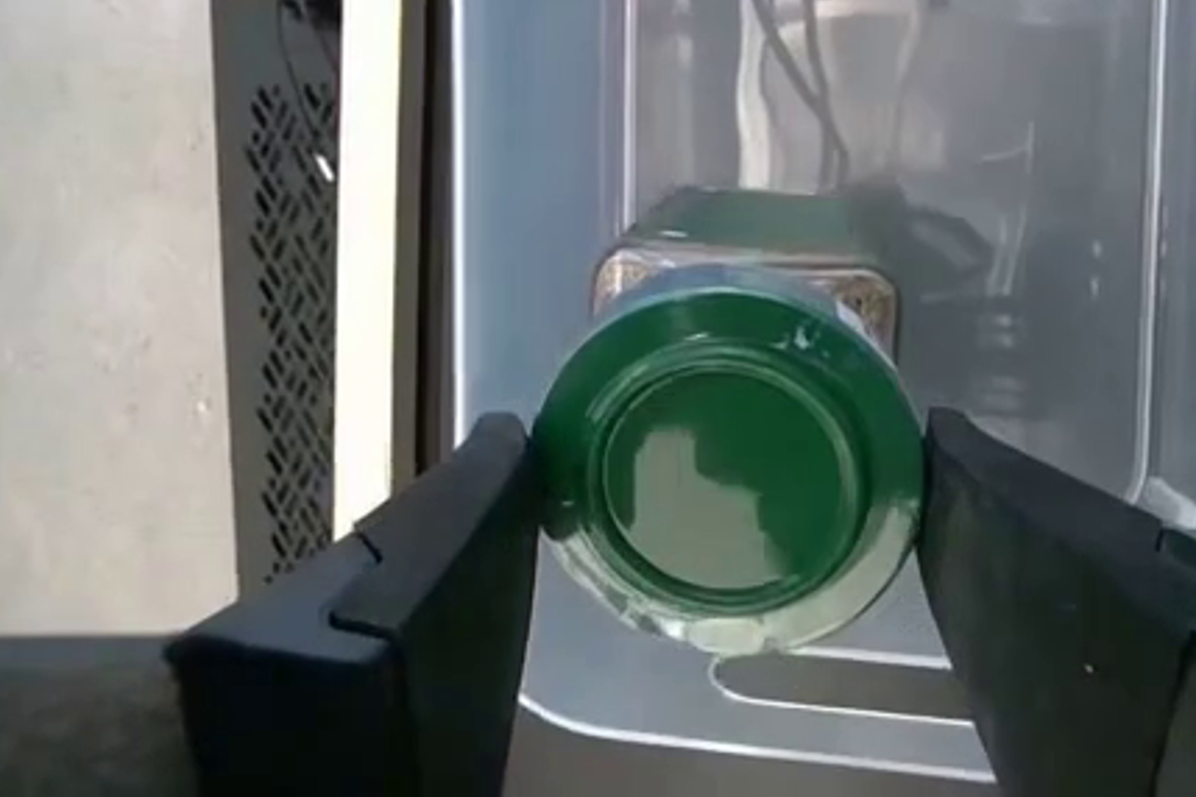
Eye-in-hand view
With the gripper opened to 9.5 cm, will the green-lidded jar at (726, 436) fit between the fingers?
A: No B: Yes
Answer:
B: Yes
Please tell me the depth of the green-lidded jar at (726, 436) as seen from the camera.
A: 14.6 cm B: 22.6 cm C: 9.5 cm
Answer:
C: 9.5 cm
